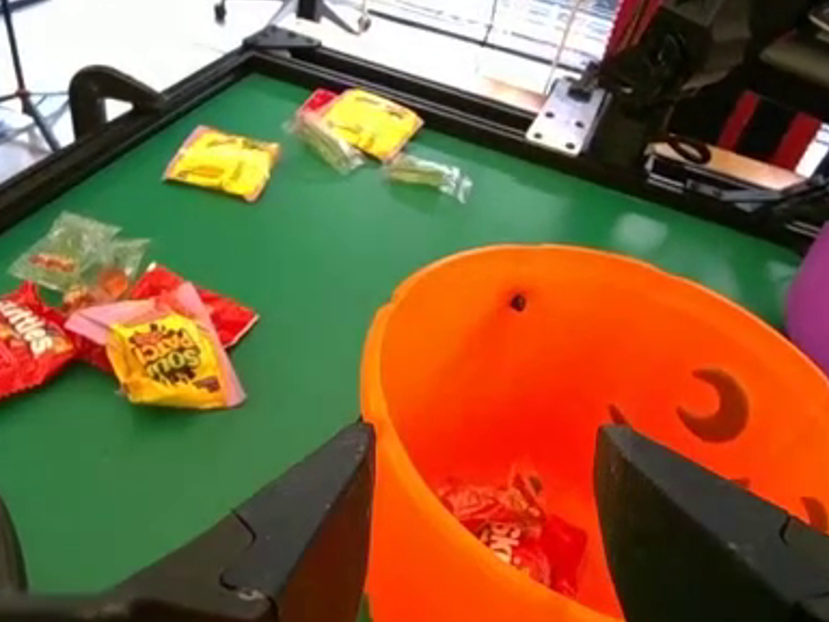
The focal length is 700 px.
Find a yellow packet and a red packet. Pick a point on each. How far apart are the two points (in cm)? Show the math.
Yellow packet: at (221, 160), depth ≈ 53.3 cm
Red packet: at (9, 340), depth ≈ 36.0 cm
Gap in the image plane ≈ 15.2 cm
Depth gap = 53.3 - 36.0 = 17.3 cm
Total distance = √(gap in the image plane² + depth gap²) = √(15.2² + 17.3²) = 23.0 cm
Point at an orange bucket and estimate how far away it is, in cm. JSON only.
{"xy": [532, 340], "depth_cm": 31.4}
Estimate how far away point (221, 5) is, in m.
3.040
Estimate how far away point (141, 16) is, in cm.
289.0
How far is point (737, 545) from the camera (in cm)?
6.7
